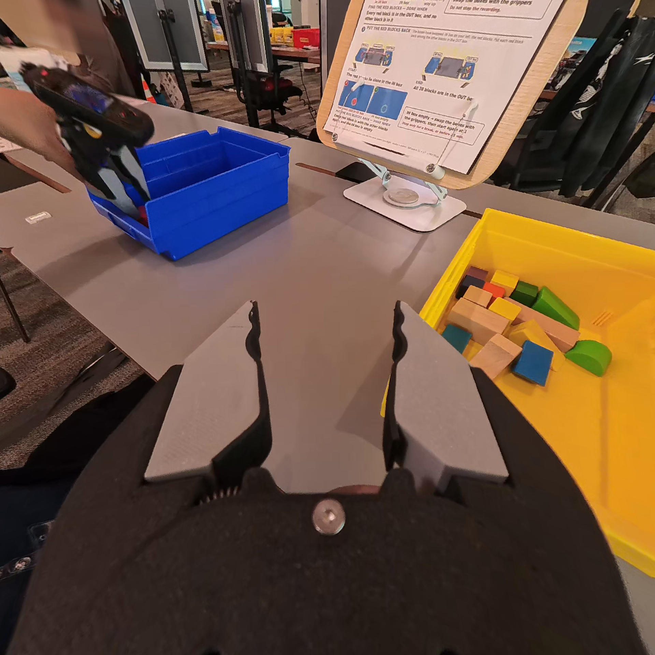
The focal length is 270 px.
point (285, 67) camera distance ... 2434 mm
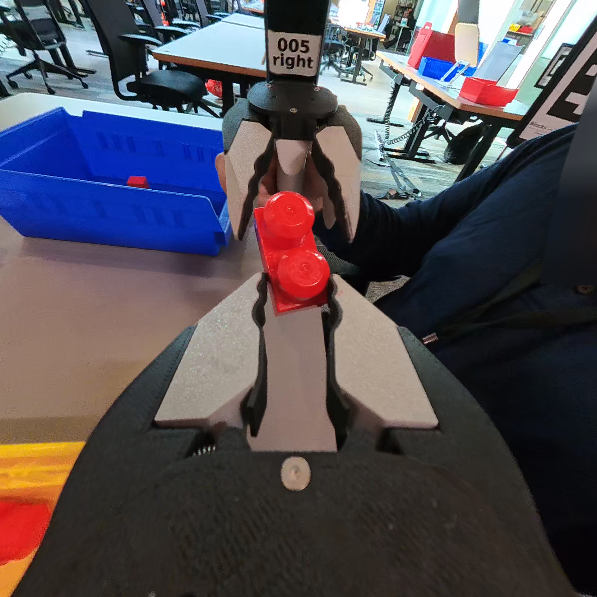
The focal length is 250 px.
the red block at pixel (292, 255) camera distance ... 124 mm
